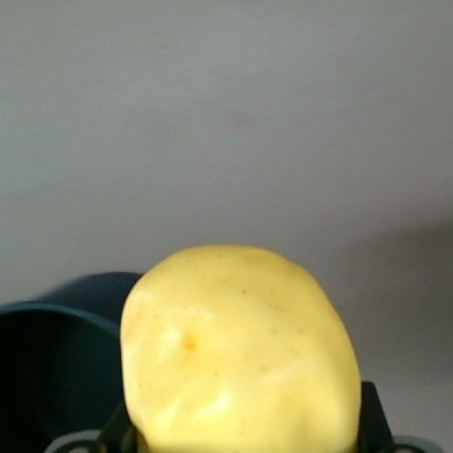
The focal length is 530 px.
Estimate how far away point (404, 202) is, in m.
0.307
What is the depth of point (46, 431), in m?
0.358
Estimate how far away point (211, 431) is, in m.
0.114
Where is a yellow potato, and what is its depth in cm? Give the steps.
Pixel: (242, 370)
Endpoints: (125, 392), (359, 392)
Size in the image = 359 - 125 = 234 px
Actual size: about 5.5 cm
Depth = focal length * actual size / size in the image = 530 * 5.5 / 234 = 12.5 cm
